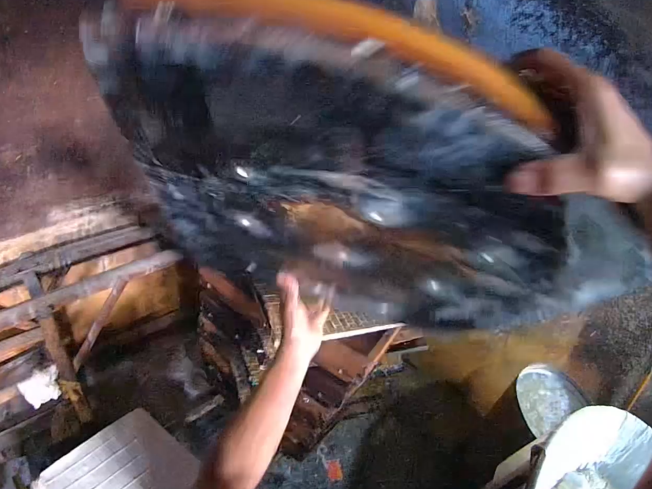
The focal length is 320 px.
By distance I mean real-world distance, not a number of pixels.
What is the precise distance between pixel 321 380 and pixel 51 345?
95.3 centimetres

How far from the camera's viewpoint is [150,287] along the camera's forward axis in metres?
1.610

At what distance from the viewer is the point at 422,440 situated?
1.425 metres

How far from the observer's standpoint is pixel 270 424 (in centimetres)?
38.2

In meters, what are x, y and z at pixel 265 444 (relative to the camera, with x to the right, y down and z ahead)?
(-0.074, 0.266, 0.363)

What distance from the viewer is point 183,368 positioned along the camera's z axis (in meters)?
1.654

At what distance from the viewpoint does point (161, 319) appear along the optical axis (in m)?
1.767

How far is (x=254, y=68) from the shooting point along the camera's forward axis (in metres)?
0.159

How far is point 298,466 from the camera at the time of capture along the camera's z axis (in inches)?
48.71

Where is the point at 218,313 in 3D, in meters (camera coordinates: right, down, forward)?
(-0.332, 0.215, 0.950)

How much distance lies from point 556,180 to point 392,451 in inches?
65.40

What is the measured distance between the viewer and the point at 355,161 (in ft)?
0.703

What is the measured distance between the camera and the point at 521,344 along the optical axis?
133.6cm

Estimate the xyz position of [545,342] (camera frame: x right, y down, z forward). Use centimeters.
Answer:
(109.0, 47.2, 126.8)
